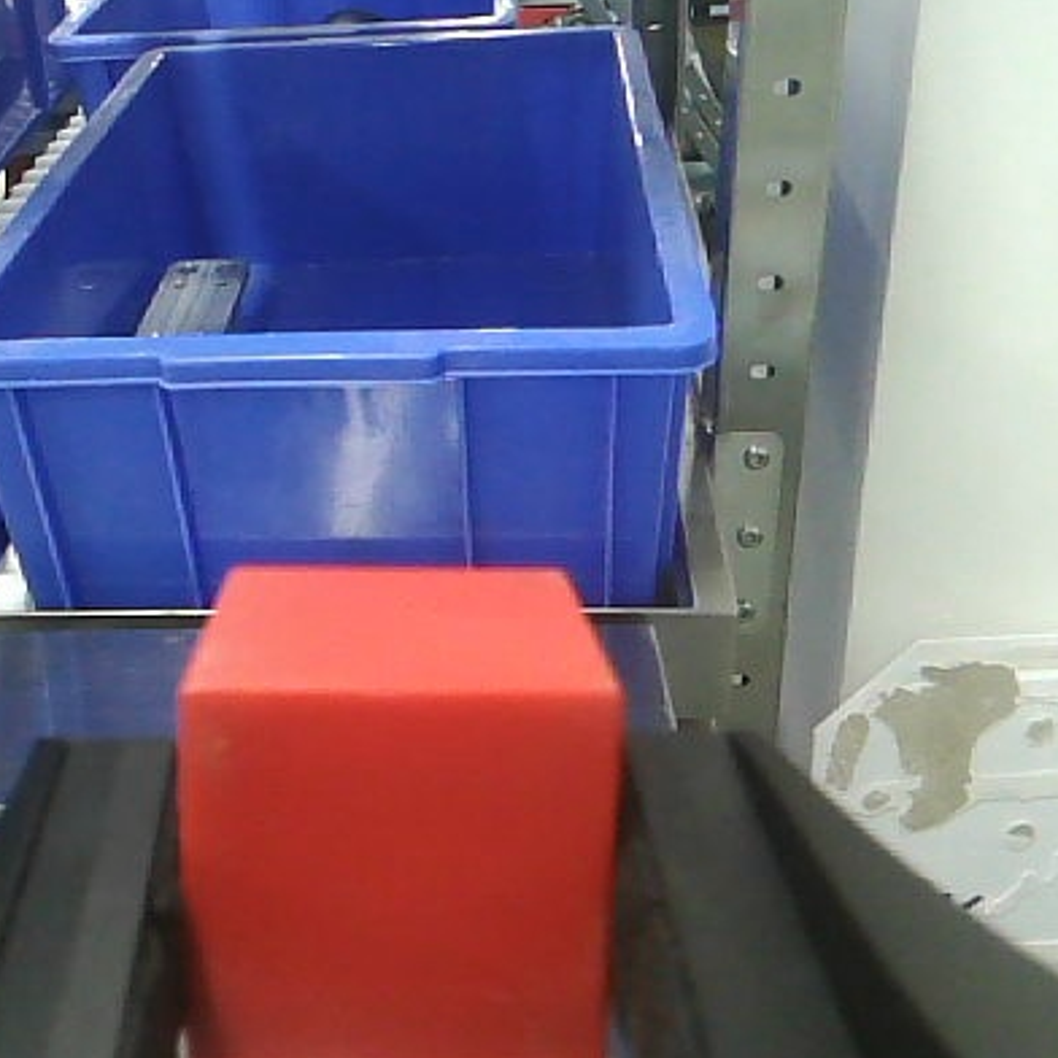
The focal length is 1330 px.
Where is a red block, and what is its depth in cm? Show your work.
Position in the image: (403, 732)
Opposite edges: (181, 820), (613, 825)
Apparent span = √((613 - 181)² + (825 - 820)²) = 432 px
Physical span ≈ 3.2 cm
Distance from the camera = focal length × physical span / apparent span = 1330 × 3.2 / 432 = 9.9 cm
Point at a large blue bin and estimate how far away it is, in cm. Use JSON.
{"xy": [452, 373], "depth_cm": 56.3}
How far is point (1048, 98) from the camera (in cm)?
73.9
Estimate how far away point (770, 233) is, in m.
0.691
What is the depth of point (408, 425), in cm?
58.9
